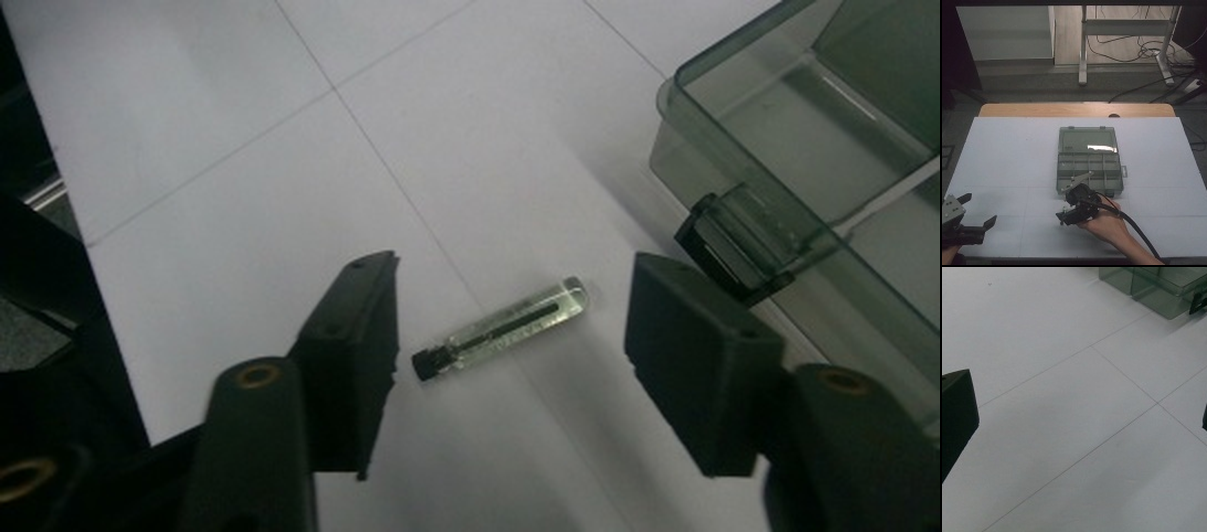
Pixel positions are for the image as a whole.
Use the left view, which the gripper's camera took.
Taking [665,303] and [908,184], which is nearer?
[665,303]

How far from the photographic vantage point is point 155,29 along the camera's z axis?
20.2 centimetres

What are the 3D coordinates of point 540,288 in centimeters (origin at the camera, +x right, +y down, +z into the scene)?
(2.1, 0.7, 14.4)

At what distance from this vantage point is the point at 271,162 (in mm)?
173

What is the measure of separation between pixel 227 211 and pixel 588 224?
0.124 m

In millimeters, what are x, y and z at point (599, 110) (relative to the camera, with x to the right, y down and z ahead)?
(43, -51, 159)

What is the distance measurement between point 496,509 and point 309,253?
0.096m

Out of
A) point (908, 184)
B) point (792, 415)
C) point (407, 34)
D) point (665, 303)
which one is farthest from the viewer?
point (407, 34)

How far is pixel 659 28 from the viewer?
0.165 metres

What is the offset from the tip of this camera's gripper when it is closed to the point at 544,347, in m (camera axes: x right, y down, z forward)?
(0.013, 0.017, 0.026)

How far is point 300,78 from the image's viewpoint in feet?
0.599

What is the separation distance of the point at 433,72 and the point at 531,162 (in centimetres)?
5.2

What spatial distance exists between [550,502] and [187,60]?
0.691 feet

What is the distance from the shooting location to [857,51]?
0.140 meters

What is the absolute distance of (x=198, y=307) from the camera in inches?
6.29

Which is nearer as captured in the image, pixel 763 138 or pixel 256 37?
pixel 763 138

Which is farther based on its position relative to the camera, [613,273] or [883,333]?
[613,273]

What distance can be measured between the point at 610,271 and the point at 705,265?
0.084 feet

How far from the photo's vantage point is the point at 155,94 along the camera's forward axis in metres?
0.191

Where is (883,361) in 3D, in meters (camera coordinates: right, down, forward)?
(0.088, 0.021, 0.102)

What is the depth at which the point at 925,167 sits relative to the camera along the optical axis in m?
0.134

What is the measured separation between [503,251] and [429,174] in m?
0.038

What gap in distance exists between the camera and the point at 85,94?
0.197m

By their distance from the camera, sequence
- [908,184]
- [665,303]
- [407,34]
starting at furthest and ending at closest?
[407,34]
[908,184]
[665,303]

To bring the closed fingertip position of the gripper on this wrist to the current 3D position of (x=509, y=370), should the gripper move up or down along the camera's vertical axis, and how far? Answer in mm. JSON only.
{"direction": "down", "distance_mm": 24}

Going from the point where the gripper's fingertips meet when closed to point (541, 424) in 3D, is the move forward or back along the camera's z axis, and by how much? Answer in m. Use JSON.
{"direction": "forward", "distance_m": 0.020}

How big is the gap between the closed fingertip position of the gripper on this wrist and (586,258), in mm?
42
